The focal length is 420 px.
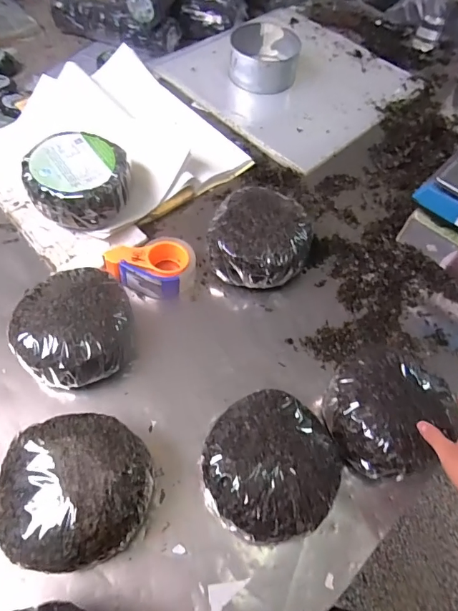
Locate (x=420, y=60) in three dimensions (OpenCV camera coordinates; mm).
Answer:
(578, -740, 1268)

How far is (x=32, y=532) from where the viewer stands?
511 mm

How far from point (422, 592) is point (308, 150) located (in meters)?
1.19

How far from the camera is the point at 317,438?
58.6 centimetres

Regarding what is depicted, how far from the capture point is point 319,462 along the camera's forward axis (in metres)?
0.56

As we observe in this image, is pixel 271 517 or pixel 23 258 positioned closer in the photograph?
pixel 271 517

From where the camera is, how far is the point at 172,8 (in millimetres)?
2230

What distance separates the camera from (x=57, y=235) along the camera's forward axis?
834 mm

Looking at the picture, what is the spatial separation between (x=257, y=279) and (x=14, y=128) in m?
0.68

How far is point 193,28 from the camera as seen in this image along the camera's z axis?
2324 millimetres

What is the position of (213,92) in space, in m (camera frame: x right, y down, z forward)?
(-0.043, -0.593, 1.171)

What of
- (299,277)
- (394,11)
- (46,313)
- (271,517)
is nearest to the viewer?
(271,517)

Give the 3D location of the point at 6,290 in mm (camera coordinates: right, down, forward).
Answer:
(-416, -27, 787)

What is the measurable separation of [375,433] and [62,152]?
74.0 cm

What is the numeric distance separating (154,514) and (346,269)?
0.56 m

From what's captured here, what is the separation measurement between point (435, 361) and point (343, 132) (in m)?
0.63

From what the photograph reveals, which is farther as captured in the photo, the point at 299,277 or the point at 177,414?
the point at 299,277

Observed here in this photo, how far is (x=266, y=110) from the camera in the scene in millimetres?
1193

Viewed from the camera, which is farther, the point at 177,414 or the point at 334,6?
the point at 334,6

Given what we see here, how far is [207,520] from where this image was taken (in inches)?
24.42

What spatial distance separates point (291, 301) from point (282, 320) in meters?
0.05

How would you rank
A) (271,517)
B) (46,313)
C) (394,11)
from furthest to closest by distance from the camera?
(394,11) > (46,313) > (271,517)

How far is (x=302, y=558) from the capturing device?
23.14 inches
